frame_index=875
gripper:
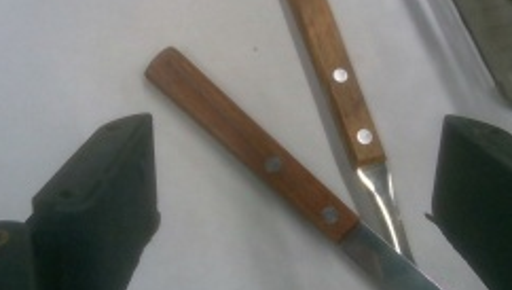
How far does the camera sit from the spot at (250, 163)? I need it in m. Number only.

0.172

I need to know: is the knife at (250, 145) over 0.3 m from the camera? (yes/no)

No

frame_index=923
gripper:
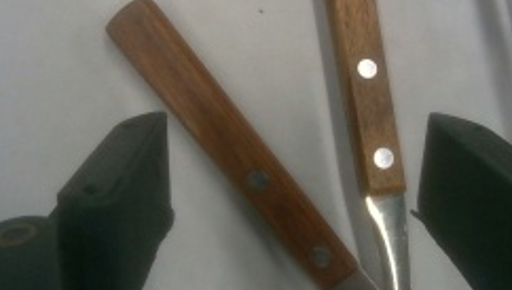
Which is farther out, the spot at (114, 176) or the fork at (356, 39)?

fork at (356, 39)

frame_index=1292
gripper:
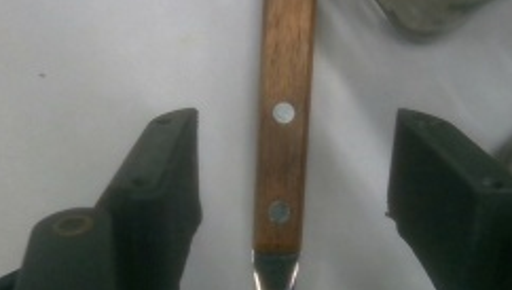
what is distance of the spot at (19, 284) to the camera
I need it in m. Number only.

0.056

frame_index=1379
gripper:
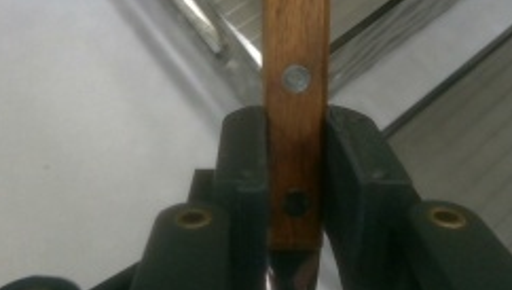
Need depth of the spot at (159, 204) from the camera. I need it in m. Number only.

0.225

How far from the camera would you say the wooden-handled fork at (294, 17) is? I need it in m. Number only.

0.083

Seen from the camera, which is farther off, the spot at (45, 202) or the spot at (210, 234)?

spot at (45, 202)

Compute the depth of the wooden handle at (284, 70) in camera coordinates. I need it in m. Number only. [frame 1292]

0.133

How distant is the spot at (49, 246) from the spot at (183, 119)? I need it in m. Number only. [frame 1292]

0.040

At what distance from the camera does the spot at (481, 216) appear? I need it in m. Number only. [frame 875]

0.086

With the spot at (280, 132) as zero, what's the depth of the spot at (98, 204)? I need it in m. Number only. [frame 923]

-0.076

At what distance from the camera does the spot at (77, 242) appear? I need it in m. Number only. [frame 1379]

0.221

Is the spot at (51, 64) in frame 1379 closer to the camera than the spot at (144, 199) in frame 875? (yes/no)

No

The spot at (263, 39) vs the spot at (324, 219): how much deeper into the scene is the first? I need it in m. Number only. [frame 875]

0.030

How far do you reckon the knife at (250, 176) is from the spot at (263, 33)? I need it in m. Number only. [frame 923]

0.047

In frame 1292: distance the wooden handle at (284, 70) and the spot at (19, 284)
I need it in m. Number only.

0.094

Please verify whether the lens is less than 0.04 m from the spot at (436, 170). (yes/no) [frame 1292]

No

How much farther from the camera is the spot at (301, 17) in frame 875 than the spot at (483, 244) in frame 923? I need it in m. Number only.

0.114

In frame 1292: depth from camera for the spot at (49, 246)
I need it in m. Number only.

0.063

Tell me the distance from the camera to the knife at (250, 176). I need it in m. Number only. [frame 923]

0.129

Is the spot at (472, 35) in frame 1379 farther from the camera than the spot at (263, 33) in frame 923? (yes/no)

Yes

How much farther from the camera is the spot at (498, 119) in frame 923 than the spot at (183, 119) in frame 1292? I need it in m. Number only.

0.058

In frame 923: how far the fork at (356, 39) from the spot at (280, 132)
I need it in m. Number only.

0.037

